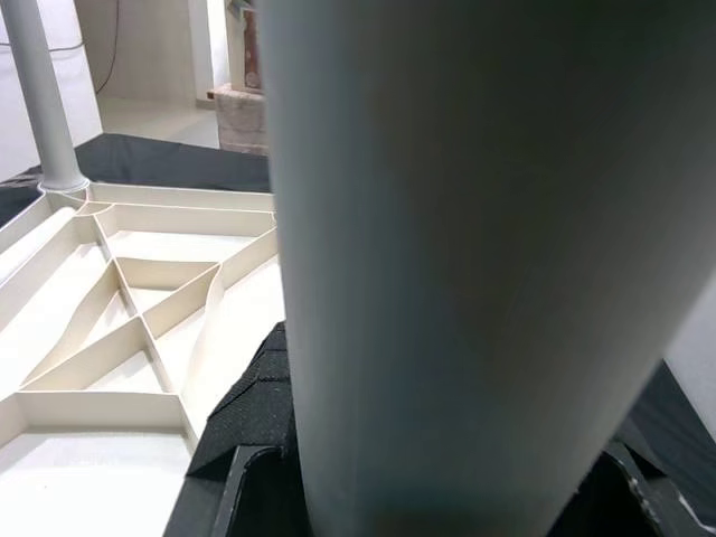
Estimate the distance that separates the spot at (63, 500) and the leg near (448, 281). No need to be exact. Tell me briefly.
Close to 31 cm.
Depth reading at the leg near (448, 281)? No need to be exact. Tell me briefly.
About 4 cm from the camera.
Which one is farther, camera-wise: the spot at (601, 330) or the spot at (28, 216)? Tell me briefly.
Farther: the spot at (28, 216)
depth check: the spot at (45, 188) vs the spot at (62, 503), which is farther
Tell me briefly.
My answer is the spot at (45, 188).
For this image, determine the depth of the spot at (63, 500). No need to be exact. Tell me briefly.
About 25 cm.
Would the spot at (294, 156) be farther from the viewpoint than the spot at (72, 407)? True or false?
False
